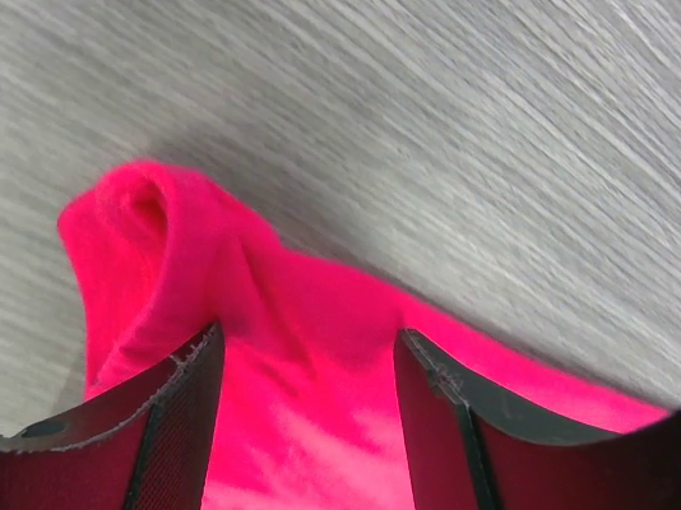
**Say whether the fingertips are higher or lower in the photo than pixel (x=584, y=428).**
Higher

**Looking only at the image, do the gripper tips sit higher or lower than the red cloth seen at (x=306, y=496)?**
Higher

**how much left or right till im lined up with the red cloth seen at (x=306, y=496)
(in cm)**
Left: 0.3cm

